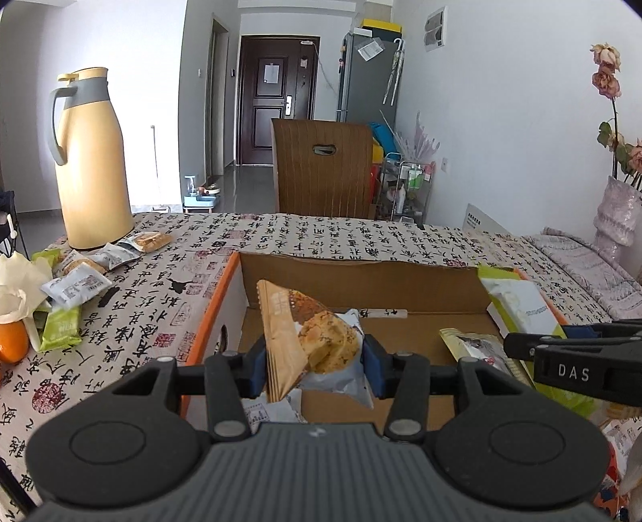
For the log: distance between the yellow thermos jug seen at [90, 160] and the biscuit packet seen at [316, 342]?
(A) 1217 millimeters
(B) 761 millimeters
(C) 1946 millimeters
(D) 476 millimeters

(D)

is the biscuit packet seen at [316, 342] closer than 63 millimeters to the camera
(A) No
(B) Yes

(A)

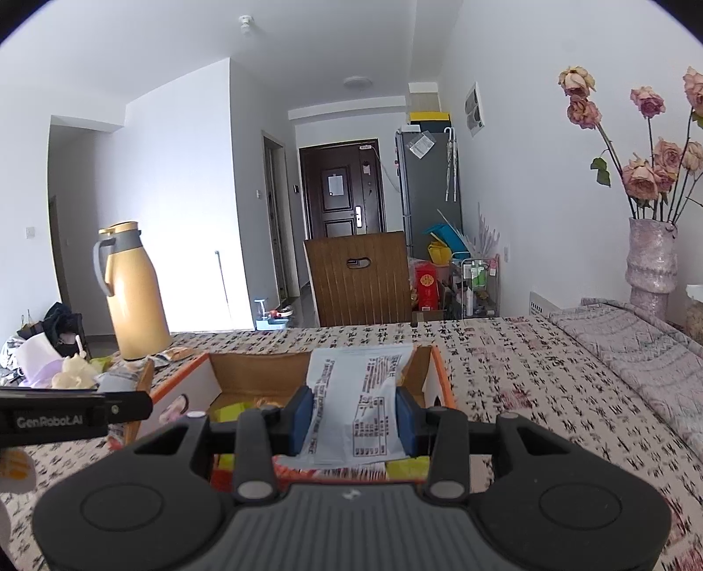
For the log: distance between the point at [243, 186] and the white snack packet seen at [358, 404]?
(A) 1541 millimeters
(B) 6213 millimeters
(C) 12476 millimeters
(D) 3094 millimeters

(D)

is the white snack packet seen at [358, 404] closer than 290 millimeters to the camera
(A) Yes
(B) No

(A)

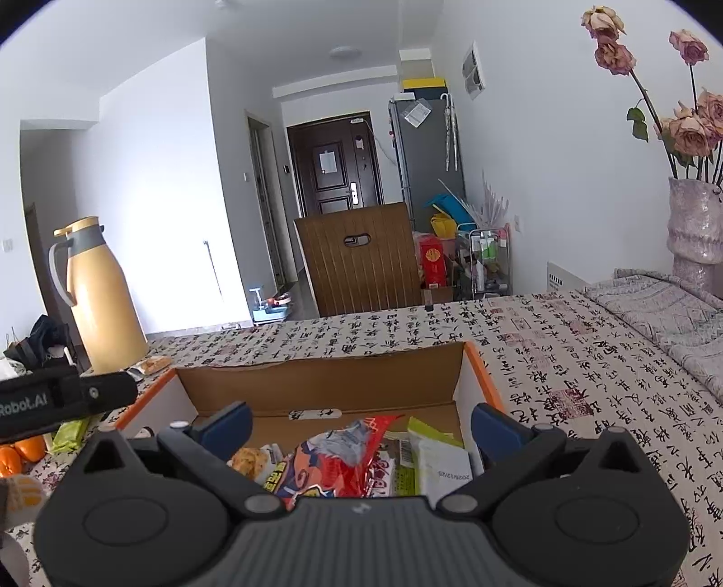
For the log: distance between the point at [279, 286] and the red snack bag seen at [344, 461]?
(A) 14642 millimeters
(B) 5754 millimeters
(C) 3607 millimeters
(D) 9179 millimeters

(C)

is the red snack bag seen at [344, 461] closer than 100 millimeters to the camera
(A) Yes
(B) No

(B)

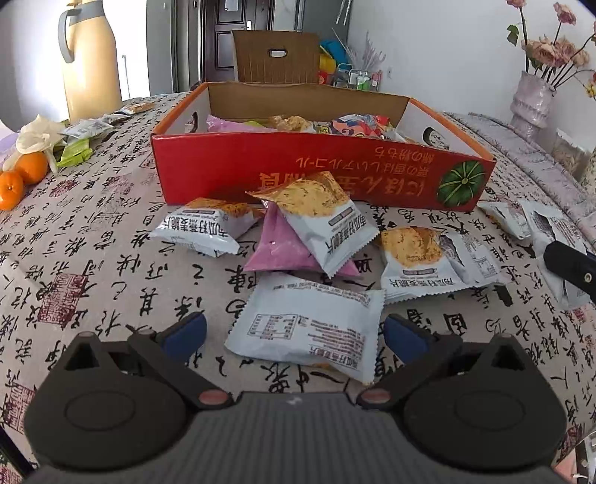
For the log: distance between the pink packet seen at [276, 245] and the counter seen at [93, 238]?
(A) 167 millimeters
(B) 91 millimeters
(C) 27 millimeters
(D) 50 millimeters

(A)

is the pink packet seen at [276, 245] closer than 100 millimeters to the camera
(A) Yes
(B) No

(B)

